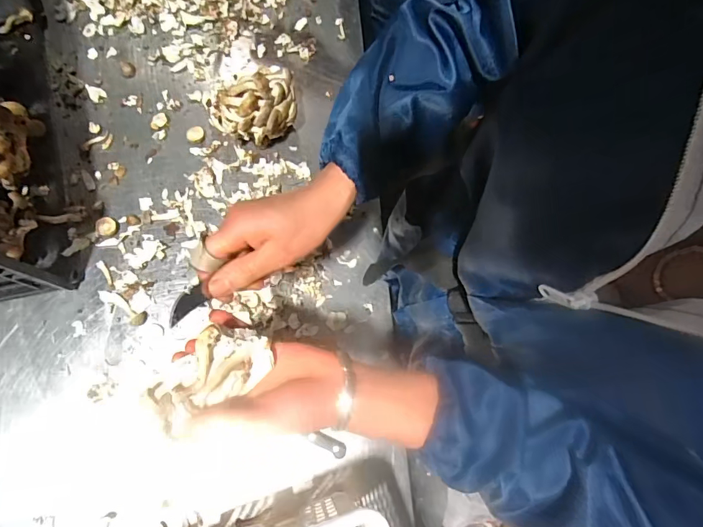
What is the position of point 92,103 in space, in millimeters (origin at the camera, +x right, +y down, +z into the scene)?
(-412, -252, 668)

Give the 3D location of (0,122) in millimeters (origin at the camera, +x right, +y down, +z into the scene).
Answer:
(-445, -177, 526)

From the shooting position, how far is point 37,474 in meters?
0.537

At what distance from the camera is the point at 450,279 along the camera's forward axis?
41.5 centimetres

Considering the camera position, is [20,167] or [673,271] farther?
[20,167]

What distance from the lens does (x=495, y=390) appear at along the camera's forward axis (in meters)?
0.325

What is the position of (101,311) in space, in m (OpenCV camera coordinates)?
(-0.357, 0.069, 0.589)

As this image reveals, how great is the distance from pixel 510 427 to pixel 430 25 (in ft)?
1.059

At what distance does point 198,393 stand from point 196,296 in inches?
2.83

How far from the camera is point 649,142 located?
0.204 m

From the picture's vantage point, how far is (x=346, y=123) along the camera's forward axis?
344 mm

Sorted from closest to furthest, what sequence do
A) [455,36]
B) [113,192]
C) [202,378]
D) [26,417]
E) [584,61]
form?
[584,61] → [202,378] → [455,36] → [26,417] → [113,192]

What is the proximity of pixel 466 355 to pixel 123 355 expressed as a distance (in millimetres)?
464

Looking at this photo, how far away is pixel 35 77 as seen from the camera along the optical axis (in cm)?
66.3

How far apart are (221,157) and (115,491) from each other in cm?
49.9

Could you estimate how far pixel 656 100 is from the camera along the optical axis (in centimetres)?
20.2

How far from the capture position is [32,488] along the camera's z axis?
53.1 cm

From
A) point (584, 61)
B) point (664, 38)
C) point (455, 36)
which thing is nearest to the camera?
point (664, 38)

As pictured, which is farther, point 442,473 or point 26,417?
point 26,417

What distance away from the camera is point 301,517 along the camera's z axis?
56.0 cm

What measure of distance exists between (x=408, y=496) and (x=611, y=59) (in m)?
0.585

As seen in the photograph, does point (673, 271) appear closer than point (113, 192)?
Yes

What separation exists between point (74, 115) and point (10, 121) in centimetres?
12.3
